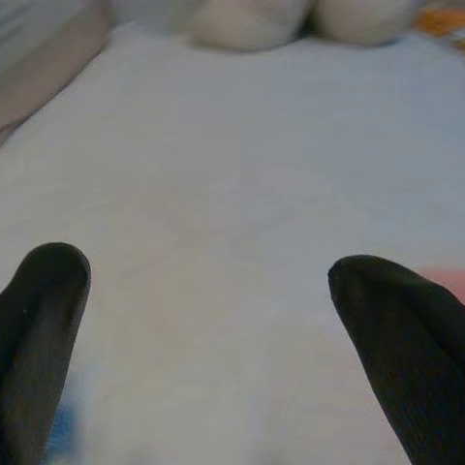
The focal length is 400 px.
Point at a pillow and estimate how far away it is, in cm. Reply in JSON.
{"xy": [234, 24], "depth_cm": 83.3}
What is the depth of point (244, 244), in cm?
37.8
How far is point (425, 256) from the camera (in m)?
0.355
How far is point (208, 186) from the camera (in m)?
0.457
